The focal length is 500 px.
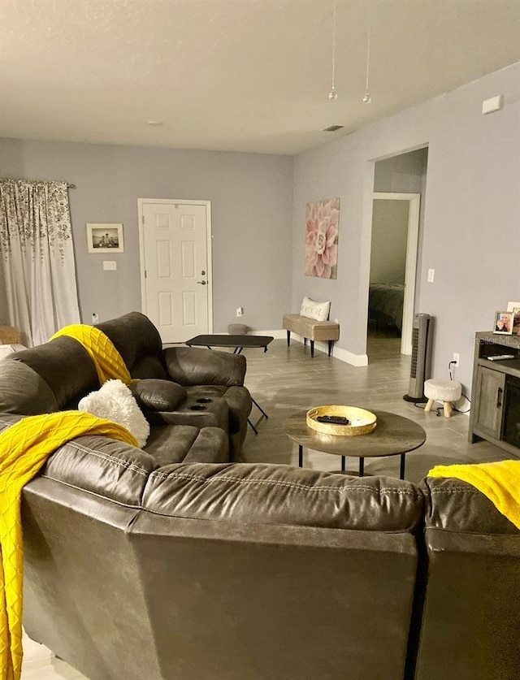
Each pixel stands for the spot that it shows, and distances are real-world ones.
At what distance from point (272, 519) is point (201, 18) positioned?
293 centimetres

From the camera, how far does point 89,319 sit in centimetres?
704

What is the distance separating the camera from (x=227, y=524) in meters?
1.10

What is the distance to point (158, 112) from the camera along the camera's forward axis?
5055 millimetres

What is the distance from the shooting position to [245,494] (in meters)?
1.16

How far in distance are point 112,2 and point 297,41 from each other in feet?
3.86

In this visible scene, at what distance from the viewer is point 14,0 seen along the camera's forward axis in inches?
107

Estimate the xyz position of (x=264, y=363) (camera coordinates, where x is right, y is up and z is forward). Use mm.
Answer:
(55, -292, 6223)

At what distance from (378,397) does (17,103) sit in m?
4.44

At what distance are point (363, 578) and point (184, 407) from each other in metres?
2.12

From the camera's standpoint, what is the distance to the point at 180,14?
2.88 metres

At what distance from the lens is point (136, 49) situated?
3.40 metres

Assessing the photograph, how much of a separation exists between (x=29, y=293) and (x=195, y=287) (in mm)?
2239

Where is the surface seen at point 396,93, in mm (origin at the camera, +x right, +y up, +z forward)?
(1198, 2162, 4402)

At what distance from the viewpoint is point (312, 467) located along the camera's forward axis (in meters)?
3.29

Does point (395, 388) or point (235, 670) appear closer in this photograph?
point (235, 670)

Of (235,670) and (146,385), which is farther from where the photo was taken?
(146,385)

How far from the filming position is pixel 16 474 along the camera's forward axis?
1.30 meters

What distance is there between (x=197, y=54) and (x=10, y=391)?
8.95 feet

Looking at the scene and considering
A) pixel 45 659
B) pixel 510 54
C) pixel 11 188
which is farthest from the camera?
pixel 11 188

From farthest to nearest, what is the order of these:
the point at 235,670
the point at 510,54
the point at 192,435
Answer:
the point at 510,54
the point at 192,435
the point at 235,670

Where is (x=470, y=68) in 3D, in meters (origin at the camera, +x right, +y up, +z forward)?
(1.59, 2.05, 3.80)

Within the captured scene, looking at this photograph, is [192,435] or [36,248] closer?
[192,435]
